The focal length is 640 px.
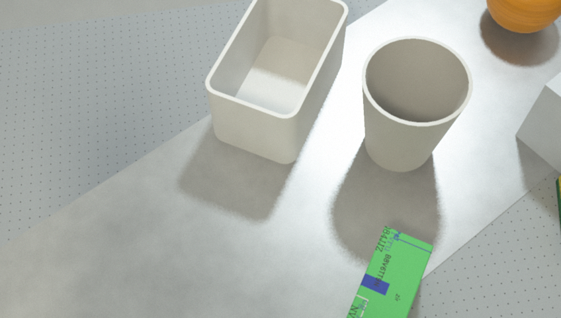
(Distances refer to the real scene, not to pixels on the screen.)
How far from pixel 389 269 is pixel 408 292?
0.066 ft

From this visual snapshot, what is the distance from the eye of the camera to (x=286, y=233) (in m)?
0.514

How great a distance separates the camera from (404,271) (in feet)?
1.476

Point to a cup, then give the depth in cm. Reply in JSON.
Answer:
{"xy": [411, 95], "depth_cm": 53.9}

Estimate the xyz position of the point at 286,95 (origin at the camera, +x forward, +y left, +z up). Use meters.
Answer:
(0.575, -0.006, 0.057)

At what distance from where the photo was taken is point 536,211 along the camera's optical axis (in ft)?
1.712

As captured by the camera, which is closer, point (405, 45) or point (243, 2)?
point (405, 45)

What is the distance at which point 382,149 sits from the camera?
51.1cm

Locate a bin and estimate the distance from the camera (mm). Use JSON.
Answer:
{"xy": [276, 75], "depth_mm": 586}

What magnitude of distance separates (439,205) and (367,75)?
125 millimetres

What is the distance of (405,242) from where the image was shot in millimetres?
460

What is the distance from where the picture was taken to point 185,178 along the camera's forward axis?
1.768ft

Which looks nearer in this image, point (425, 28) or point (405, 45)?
point (405, 45)

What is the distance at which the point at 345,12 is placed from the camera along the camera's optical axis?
53.1cm

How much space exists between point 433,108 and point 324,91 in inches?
3.69

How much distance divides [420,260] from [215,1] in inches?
52.21

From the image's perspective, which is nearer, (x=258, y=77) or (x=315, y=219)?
(x=315, y=219)

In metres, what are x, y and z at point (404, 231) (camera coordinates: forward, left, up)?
(0.514, -0.099, -0.058)

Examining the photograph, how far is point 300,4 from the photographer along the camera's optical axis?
55.8 centimetres
